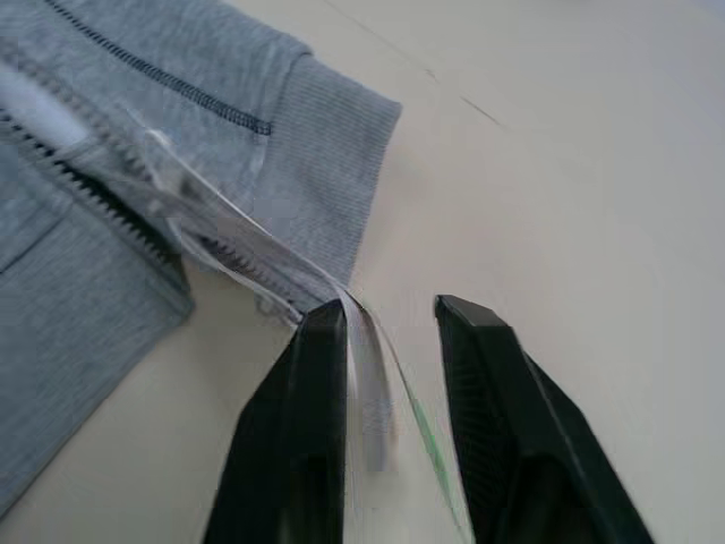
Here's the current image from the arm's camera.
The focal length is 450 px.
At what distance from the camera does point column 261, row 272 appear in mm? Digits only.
130
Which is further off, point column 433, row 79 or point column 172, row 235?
point column 433, row 79
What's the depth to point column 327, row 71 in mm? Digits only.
137
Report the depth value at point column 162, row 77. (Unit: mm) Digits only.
139
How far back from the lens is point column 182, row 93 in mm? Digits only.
139
